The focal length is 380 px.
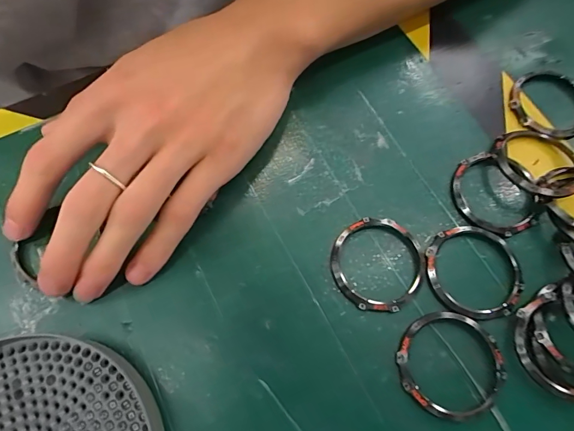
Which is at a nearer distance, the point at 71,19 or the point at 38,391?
the point at 38,391

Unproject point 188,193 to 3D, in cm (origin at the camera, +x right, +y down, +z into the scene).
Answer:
(-4.7, -1.0, 18.1)

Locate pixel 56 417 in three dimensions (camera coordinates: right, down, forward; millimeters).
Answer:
(-100, 87, 164)

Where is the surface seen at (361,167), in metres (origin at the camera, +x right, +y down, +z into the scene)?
(0.042, -0.027, 0.217)

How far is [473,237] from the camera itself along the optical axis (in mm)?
205

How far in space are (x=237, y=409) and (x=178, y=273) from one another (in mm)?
71

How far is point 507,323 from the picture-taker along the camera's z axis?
189 millimetres

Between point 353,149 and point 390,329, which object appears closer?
point 390,329

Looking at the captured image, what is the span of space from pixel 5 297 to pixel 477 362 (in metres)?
0.23

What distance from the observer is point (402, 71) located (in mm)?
242

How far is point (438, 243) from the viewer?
0.20m

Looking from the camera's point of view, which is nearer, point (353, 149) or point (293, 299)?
point (293, 299)

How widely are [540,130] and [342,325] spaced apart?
0.17 m

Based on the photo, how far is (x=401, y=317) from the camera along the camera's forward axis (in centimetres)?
18.8

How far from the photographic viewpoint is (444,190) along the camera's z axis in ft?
0.71

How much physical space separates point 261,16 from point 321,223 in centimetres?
11.3

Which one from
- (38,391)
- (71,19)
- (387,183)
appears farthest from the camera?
(71,19)

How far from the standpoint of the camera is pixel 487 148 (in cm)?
21.8

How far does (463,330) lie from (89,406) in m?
0.17

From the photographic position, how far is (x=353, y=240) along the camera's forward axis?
0.20 m

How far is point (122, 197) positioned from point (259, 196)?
0.07m

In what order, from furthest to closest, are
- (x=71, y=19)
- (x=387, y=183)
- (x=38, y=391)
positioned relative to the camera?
(x=71, y=19), (x=387, y=183), (x=38, y=391)

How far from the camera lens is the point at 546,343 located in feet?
0.58
